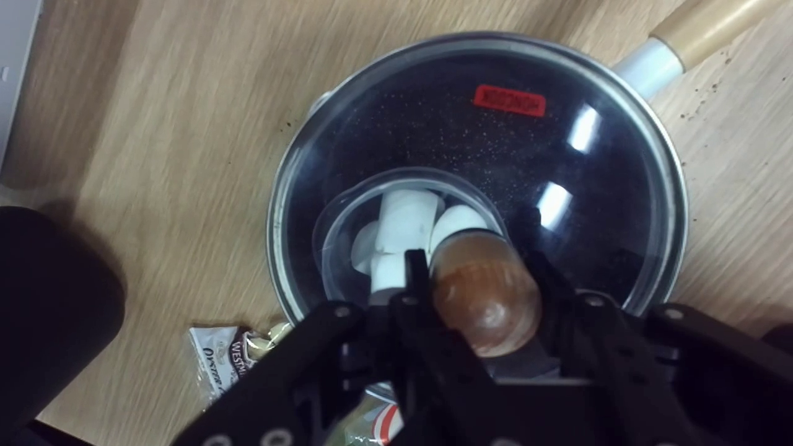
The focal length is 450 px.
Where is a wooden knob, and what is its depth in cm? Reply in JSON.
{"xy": [486, 293], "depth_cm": 14.0}
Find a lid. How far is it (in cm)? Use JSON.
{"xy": [491, 107], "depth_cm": 18.3}
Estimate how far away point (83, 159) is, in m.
0.28
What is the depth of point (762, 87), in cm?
24.3
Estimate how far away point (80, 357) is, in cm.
25.5
